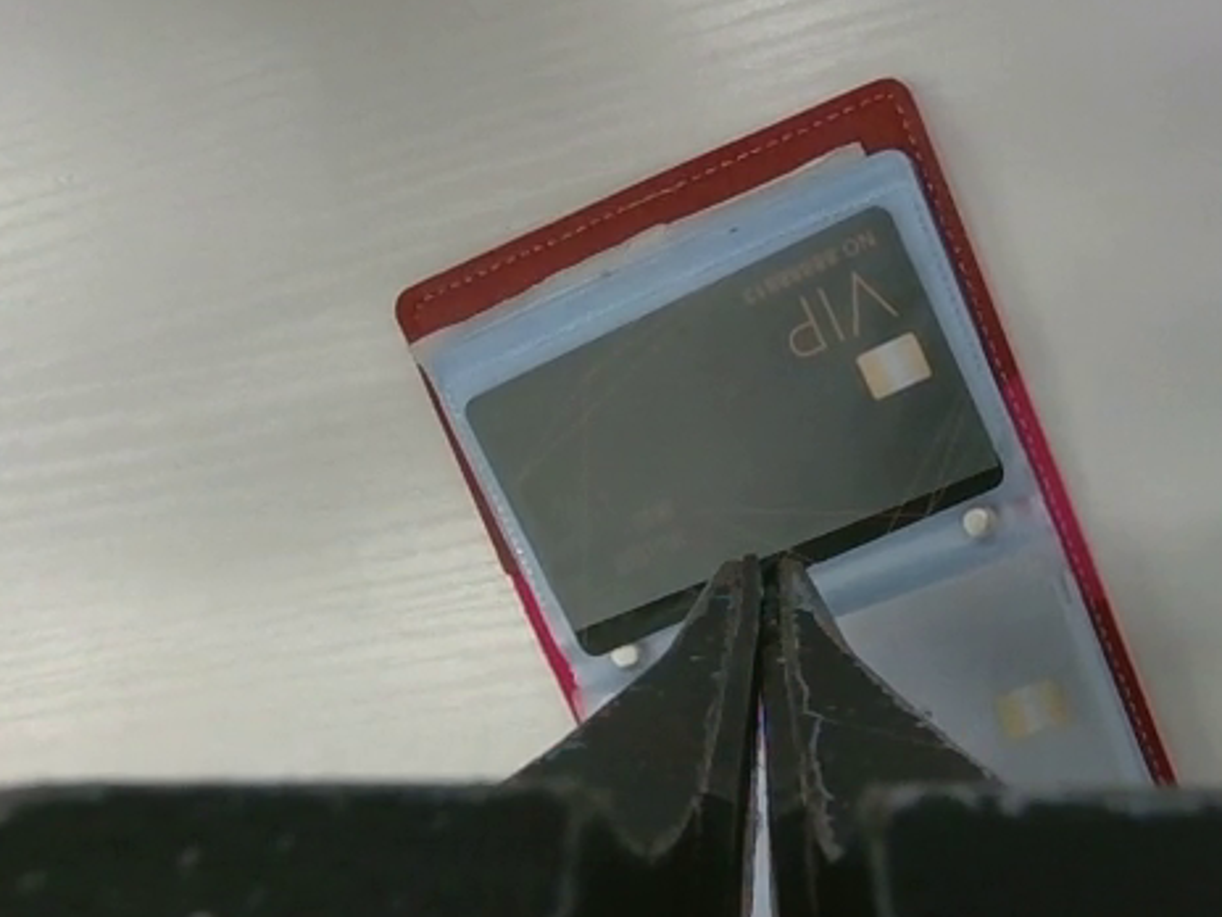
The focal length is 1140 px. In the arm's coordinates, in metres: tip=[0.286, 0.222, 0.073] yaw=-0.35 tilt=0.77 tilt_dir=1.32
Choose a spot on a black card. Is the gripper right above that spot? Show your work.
Black card: pixel (725, 449)
Where the gripper would land: (791, 503)
Gap right in the picture ≈ -0.012 m
Gap up in the picture ≈ 0.010 m
Picture right, in the arm's axes = (cos(yaw), sin(yaw)) = (cos(-0.35), sin(-0.35)) = (0.939, -0.343)
Picture up, in the arm's axes = (-sin(yaw), cos(yaw)) = (0.343, 0.939)
Move = gap right × picture right + gap up × picture up = -0.012 × (0.939, -0.343) + 0.010 × (0.343, 0.939) = (-0.008, 0.014) m
Goal = tip + move = (0.286, 0.222) + (-0.008, 0.014) = (0.278, 0.236) m
Length of the move = √((-0.008)² + 0.014²) = 0.016 m
Lined up (within 0.02 m)? 0.016 < 0.02, so yes
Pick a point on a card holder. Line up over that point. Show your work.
Card holder: pixel (688, 251)
Where the gripper would land: (791, 503)
Gap right in the picture ≈ -0.019 m
Gap up in the picture ≈ 0.045 m
Picture right, in the arm's axes = (cos(yaw), sin(yaw)) = (cos(-0.35), sin(-0.35)) = (0.939, -0.343)
Picture up, in the arm's axes = (-sin(yaw), cos(yaw)) = (0.343, 0.939)
Move = gap right × picture right + gap up × picture up = -0.019 × (0.939, -0.343) + 0.045 × (0.343, 0.939) = (-0.002, 0.049) m
Goal = tip + move = (0.286, 0.222) + (-0.002, 0.049) = (0.284, 0.271) m
Length of the move = √((-0.002)² + 0.049²) = 0.049 m
Lined up before moving (within 0.02 m)? 0.049 ≥ 0.02, so no
